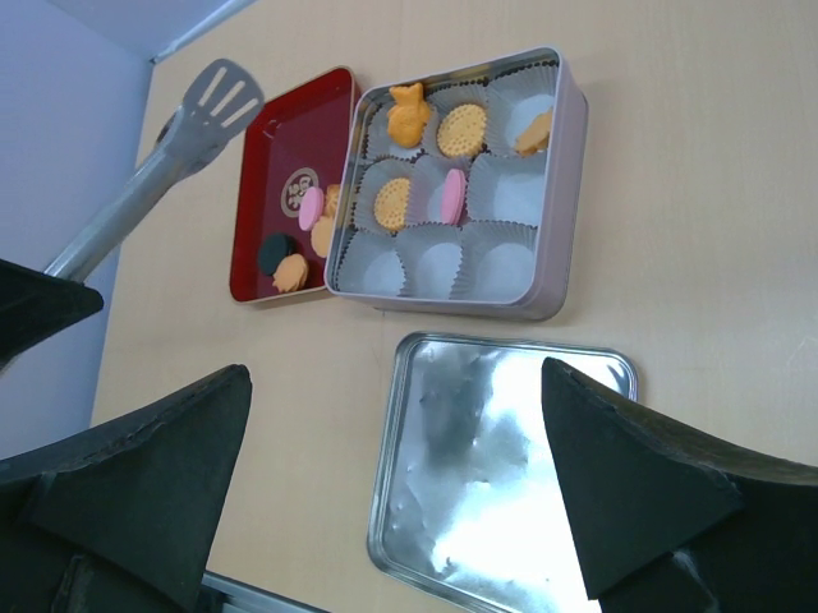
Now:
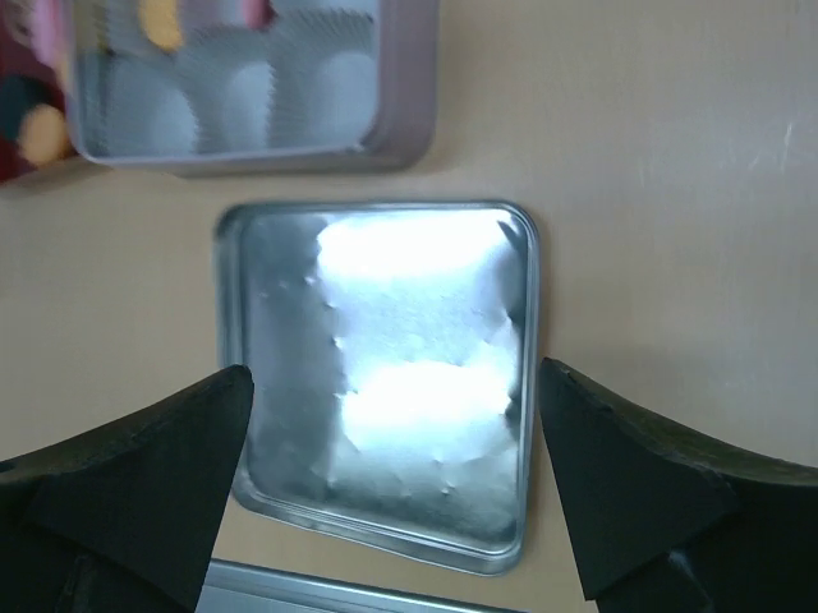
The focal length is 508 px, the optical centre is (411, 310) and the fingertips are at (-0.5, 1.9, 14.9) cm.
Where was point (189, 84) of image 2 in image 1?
[401, 253]
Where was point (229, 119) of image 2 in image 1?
[420, 277]
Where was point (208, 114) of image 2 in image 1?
[410, 272]
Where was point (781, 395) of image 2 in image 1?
out of view
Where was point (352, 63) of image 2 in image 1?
[513, 250]
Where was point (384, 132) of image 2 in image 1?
[532, 297]
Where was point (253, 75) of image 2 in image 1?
[441, 251]
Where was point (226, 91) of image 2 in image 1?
[422, 259]
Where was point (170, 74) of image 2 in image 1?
[389, 245]
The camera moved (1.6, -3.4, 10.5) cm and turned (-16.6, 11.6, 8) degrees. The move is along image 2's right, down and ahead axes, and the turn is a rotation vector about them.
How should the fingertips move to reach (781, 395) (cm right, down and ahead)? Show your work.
Match in image 1: out of view, so can't triangulate
Depth by eye: about 20.3 cm
Right of the camera: about 15.0 cm
Down from the camera: about 3.5 cm
Offset = (right, down, depth) - fingertips = (15.0, 3.5, 20.3) - (-0.5, 1.9, 14.9) = (15.5, 1.6, 5.4) cm
Would the fingertips close on that exact spot? no
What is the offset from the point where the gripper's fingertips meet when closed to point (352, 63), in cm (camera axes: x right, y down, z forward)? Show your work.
Match in image 1: (513, 250)
Lens distortion: small
Without the rotation = (513, 250) rotated by (16.6, -11.6, -8) degrees = (392, 86)
Parallax in x = 392 - 352 = 40 px
Pixels from centre = 392 - 411 = -19 px
Depth = (focal length * move right - pixels from centre * move ahead) / parallax = (508 * 1.6 - (-19) * 10.5) / 40 = (812.8 - (-199.5)) / 40 = 1012.3 / 40 = 25.3 cm
Right of the camera: about -3.0 cm
Down from the camera: about -12.4 cm
Offset = (right, down, depth) - fingertips = (-3.0, -12.4, 25.3) - (-0.5, 1.9, 14.9) = (-2.5, -14.3, 10.4) cm
Would the fingertips close on that exact spot? no
